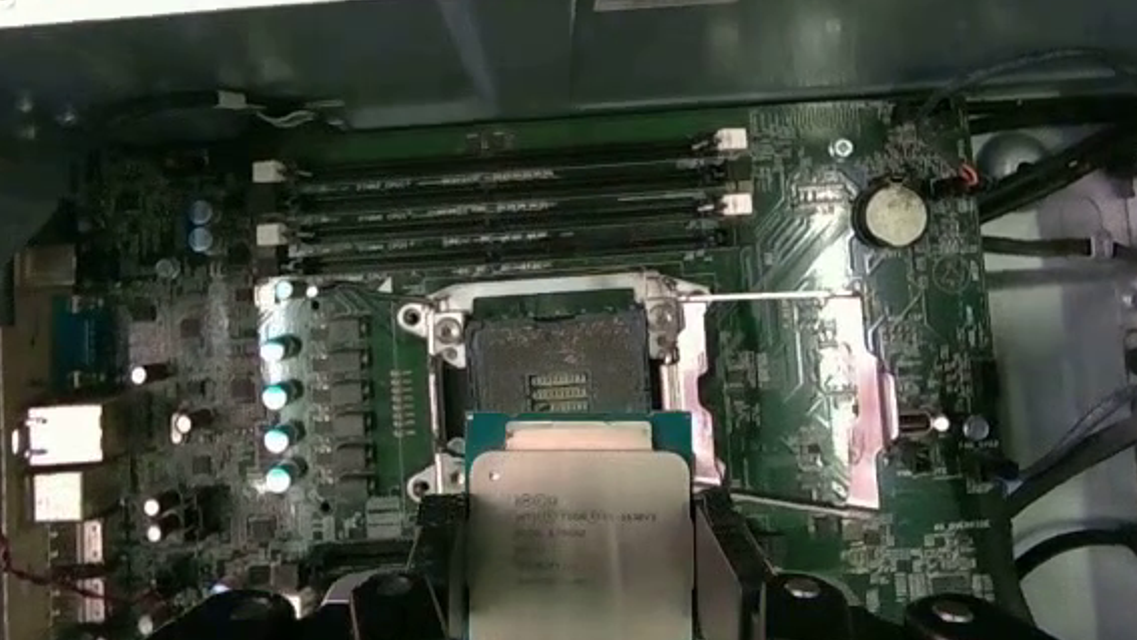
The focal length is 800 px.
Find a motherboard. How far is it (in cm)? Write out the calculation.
Position in the image: (293, 313)
Opposite edges: (55, 393), (989, 355)
Apparent size = √((989 - 55)² + (393 - 355)²) = 935 px
Real size ≈ 30.3 cm
Distance from the camera = focal length · real size / apparent size = 800 · 30.3 / 935 = 25.9 cm
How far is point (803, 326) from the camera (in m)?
0.261
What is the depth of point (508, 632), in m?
0.149
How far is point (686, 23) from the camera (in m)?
0.179
